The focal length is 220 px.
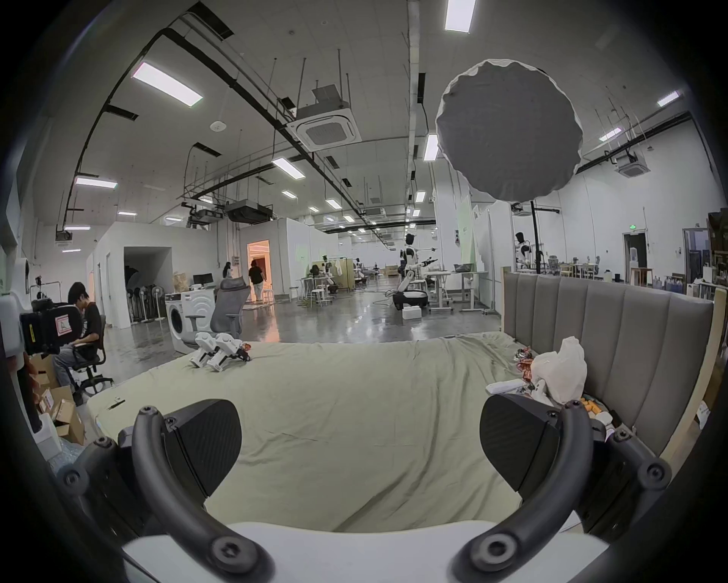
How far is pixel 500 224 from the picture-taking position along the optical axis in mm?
2570

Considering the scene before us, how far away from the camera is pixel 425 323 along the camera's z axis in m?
3.24

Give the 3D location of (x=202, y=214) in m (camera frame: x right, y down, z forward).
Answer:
(-5.586, -2.662, 5.748)

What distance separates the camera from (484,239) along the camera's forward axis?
342.0cm

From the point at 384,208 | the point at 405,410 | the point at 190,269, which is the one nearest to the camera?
the point at 405,410

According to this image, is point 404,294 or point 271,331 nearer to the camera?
point 271,331

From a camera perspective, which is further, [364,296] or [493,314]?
[364,296]

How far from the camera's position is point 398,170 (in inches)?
279.52

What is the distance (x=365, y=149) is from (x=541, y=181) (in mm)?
6816

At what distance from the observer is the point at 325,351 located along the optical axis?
1.12m

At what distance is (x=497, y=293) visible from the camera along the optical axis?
3.03 metres

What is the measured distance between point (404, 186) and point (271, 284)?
6.05 metres

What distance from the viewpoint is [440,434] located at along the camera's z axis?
451 millimetres

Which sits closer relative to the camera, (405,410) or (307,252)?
(405,410)

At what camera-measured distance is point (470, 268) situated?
11.529 ft

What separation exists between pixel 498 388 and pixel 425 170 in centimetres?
728.6

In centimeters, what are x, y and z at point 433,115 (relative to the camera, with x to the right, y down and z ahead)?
(184.8, -474.4, 436.0)

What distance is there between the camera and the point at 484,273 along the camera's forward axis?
3.50m

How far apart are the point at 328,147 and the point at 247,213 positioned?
4.33m

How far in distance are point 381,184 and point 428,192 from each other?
1.94 metres

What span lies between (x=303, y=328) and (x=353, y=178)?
654.1 cm

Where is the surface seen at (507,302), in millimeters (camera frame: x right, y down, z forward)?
(781, 58, 1015)

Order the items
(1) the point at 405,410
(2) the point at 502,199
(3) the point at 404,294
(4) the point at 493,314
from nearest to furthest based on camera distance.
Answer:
(1) the point at 405,410
(2) the point at 502,199
(4) the point at 493,314
(3) the point at 404,294
